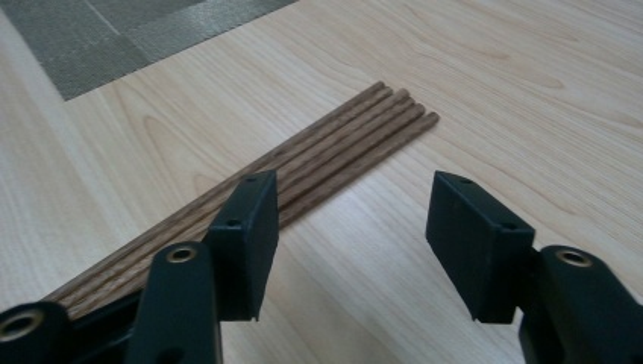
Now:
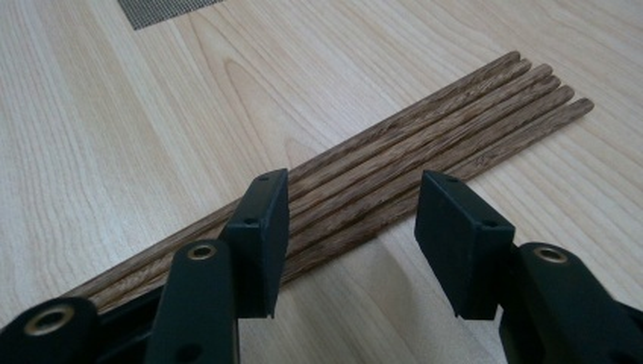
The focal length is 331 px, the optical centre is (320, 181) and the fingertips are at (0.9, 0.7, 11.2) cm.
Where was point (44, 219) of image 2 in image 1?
out of view
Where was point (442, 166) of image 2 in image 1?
[317, 179]
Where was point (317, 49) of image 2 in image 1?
[222, 98]
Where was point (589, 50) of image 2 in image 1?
[442, 73]
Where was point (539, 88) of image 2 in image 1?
[397, 108]
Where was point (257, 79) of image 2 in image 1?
[171, 129]
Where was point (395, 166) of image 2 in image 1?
[280, 184]
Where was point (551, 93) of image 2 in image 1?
[406, 111]
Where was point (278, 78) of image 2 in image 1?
[189, 126]
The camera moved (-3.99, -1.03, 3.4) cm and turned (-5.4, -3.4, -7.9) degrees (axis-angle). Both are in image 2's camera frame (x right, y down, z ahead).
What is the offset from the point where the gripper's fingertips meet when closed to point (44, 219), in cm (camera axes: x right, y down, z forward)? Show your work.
Match in image 1: out of view, so can't triangulate
Depth: about 12.3 cm
Right of the camera = (x - centre x) * depth / focal length = (44 - 320) * 12.3 / 331 = -10.3 cm
Down from the camera = (y - centre y) * depth / focal length = (219 - 181) * 12.3 / 331 = 1.4 cm
Offset = (right, down, depth) - fingertips = (-10.3, 1.4, 12.3) - (0.9, 0.7, 11.2) = (-11.2, 0.7, 1.1) cm
If I closed now, would that point be between the fingertips? no
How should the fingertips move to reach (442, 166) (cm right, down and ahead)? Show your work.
Match in image 1: (317, 179)
Lens distortion: small
Corrected for the turn = (317, 179) rotated by (5.4, 3.4, 7.9) degrees = (339, 149)
Disparity in x = 339 - 442 = -103 px
Pixels from centre = 339 - 320 = 19 px
Depth = (focal length * move right - pixels from centre * move ahead) / disparity = (331 * (-3.99) - 19 * 3.4) / (-103) = (-1320.69 - 64.6) / (-103) = -1385.29 / (-103) = 13.4 cm
Right of the camera = (x - centre x) * depth / focal length = (442 - 320) * 13.4 / 331 = 4.9 cm
Down from the camera = (y - centre y) * depth / focal length = (166 - 181) * 13.4 / 331 = -0.6 cm
Offset = (right, down, depth) - fingertips = (4.9, -0.6, 13.4) - (0.9, 0.7, 11.2) = (4.0, -1.3, 2.2) cm
If I closed now, would that point be between the fingertips? no
